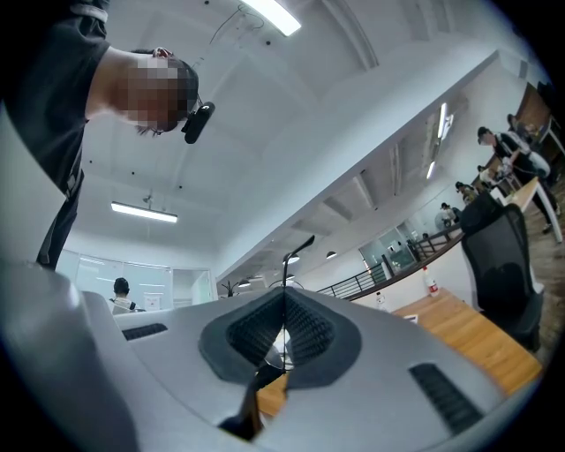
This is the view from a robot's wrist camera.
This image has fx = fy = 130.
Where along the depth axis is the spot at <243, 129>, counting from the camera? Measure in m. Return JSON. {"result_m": 1.98}
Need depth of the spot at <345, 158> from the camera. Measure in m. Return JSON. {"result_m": 1.33}
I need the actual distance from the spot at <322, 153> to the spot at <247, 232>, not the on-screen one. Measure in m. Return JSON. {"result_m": 1.79}
